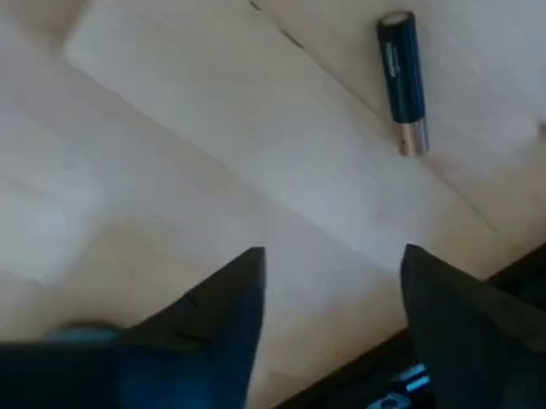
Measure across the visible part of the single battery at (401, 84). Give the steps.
Actual size ≈ 1.1 cm
Edge pixels: (386, 86), (420, 82)
Apparent size = sqrt((420 - 386)^2 + (86 - 82)^2) = 34 px
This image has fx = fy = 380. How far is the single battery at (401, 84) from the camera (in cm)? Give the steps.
Distance = focal length * actual size / apparent size = 380 * 1.1 / 34 = 12.3 cm
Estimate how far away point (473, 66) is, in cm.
12.8
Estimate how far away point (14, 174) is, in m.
0.138
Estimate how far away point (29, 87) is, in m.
0.119
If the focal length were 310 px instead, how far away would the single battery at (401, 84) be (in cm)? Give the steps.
Distance = focal length * actual size / apparent size = 310 * 1.1 / 34 = 10.0 cm
